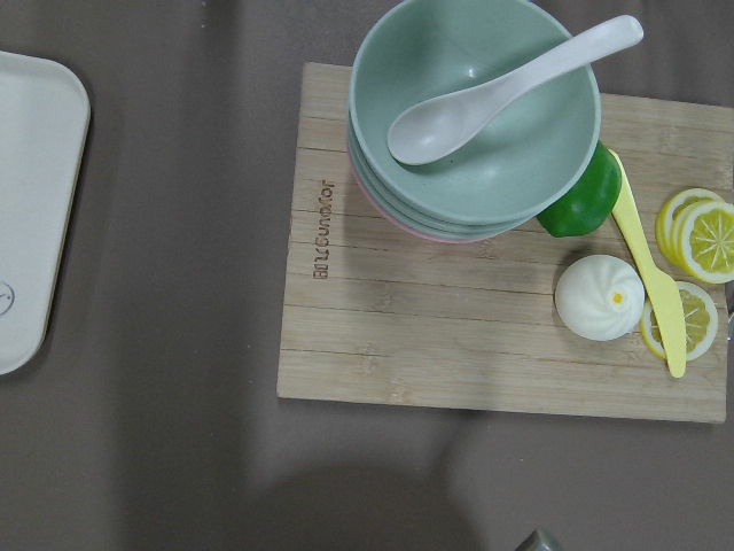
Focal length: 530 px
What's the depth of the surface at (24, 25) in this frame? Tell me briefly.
From the viewpoint of this photo, the surface at (24, 25) is 37.8 centimetres away.

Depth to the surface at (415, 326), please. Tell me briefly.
The camera is separated from the surface at (415, 326) by 37.6 centimetres.

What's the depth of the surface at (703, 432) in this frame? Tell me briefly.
Relative to the camera, the surface at (703, 432) sits at a depth of 39.7 centimetres.

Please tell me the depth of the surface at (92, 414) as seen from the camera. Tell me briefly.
In this image, the depth of the surface at (92, 414) is roughly 36.6 centimetres.

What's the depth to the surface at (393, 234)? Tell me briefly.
The depth of the surface at (393, 234) is 37.7 centimetres.

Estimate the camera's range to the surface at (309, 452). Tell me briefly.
Measured from the camera, the surface at (309, 452) is 37.6 centimetres away.

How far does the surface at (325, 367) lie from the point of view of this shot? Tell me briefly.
The camera is separated from the surface at (325, 367) by 36.9 centimetres.

